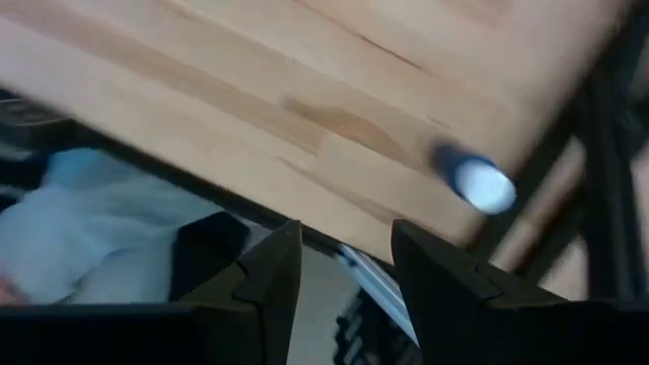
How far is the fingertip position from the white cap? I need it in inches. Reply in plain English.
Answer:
Straight-line range from the fingertips to the white cap: 5.6 in.
